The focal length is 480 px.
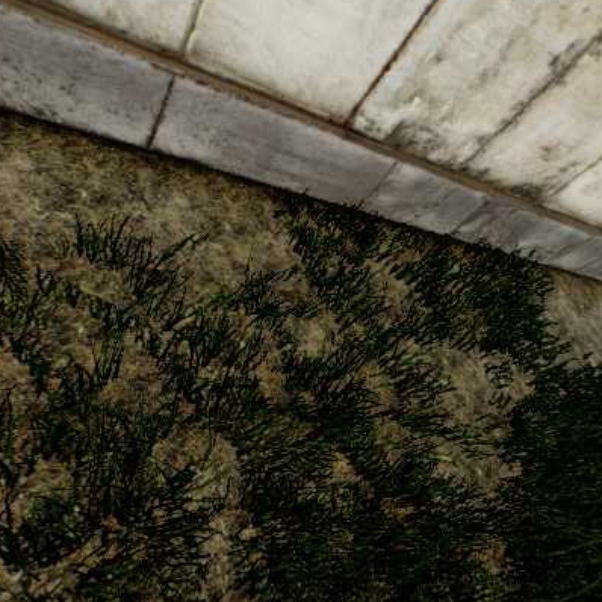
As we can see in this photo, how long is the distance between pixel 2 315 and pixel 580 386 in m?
5.21

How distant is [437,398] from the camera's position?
13.2ft

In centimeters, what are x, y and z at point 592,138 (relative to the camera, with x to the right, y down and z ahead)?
(251, -138, 422)

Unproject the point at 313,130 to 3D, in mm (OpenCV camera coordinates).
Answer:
(99, -1221, 3644)

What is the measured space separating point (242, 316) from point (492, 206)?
2843 millimetres

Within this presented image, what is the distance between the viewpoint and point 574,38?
11.0ft

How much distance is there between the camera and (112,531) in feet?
7.37

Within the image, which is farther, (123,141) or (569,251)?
(569,251)

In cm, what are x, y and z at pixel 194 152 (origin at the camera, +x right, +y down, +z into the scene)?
(-77, -106, 364)

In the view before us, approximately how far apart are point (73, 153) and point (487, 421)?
12.8 feet

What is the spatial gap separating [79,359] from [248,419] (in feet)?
3.32

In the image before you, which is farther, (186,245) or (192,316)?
(186,245)

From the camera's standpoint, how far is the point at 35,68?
2.95 m

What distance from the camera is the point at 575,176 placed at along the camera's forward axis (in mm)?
4637

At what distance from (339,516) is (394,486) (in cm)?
55

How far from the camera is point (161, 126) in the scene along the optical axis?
3.41m

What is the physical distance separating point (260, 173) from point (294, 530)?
2645mm

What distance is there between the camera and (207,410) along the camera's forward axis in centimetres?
293

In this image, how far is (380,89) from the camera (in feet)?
11.4

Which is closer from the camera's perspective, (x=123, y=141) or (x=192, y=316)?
(x=192, y=316)

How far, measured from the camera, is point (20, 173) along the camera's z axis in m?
3.14

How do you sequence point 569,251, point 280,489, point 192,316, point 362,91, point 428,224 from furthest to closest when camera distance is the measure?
point 569,251 > point 428,224 > point 362,91 > point 192,316 > point 280,489

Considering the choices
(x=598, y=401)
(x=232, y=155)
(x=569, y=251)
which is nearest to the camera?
(x=232, y=155)
